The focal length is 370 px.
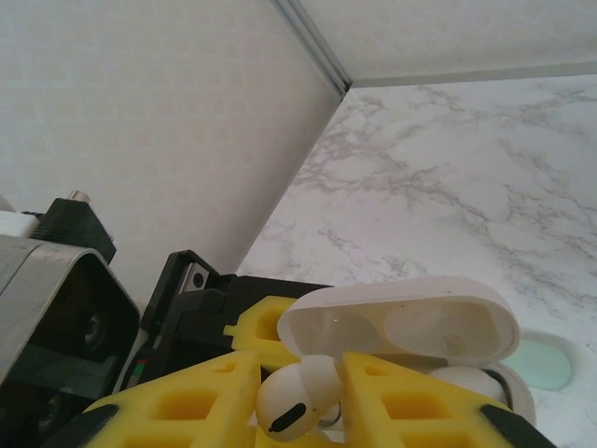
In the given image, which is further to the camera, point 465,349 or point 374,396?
point 465,349

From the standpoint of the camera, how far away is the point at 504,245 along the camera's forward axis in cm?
43.8

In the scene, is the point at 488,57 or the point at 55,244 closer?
the point at 55,244

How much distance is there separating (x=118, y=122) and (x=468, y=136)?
0.540 meters

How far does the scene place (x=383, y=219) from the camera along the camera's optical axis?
0.566 meters

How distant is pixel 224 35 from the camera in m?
0.659

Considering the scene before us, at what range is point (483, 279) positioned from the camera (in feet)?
1.423

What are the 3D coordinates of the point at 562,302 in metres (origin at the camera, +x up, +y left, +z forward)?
(-0.078, -0.271, 0.374)

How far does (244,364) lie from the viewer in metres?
0.080

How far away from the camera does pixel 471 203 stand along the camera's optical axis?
492mm

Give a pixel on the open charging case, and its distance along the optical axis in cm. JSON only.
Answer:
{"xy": [401, 327], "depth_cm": 9.3}

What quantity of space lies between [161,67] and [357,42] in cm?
37.6

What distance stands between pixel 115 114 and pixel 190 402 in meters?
0.604

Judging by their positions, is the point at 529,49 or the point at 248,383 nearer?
the point at 248,383

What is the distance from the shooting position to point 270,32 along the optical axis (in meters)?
0.719

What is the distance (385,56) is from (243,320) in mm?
721

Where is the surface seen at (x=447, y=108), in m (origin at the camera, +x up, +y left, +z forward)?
(0.195, -0.245, 0.603)

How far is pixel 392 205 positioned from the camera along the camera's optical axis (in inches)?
22.44
